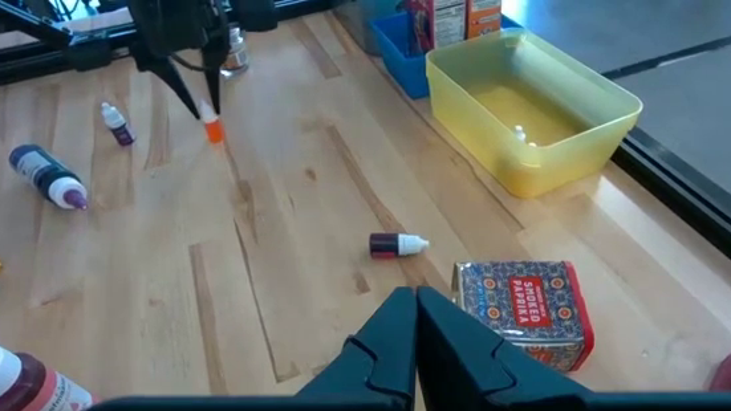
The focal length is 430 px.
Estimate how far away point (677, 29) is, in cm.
222.4
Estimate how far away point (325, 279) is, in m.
0.353
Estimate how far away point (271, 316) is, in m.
0.334
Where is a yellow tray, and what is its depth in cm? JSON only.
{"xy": [508, 84], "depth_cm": 50.4}
